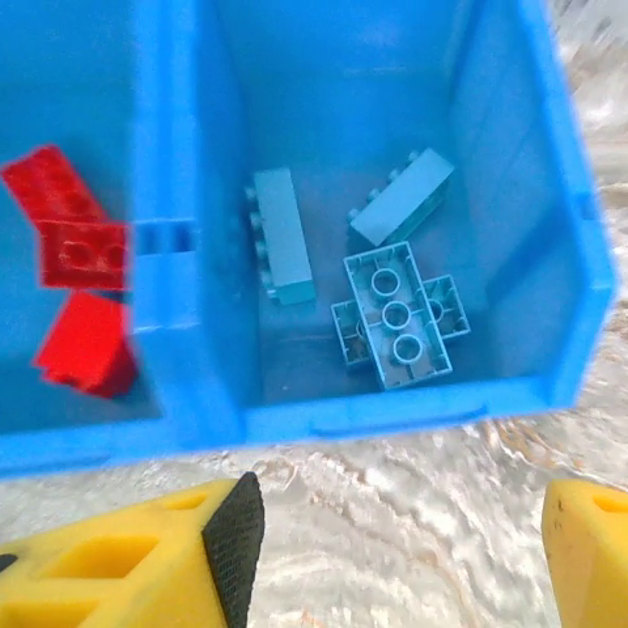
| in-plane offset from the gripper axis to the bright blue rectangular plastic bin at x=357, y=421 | Left: 1.6 cm, then down: 6.0 cm. |
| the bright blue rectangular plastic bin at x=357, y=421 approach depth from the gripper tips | 10.4 cm. |
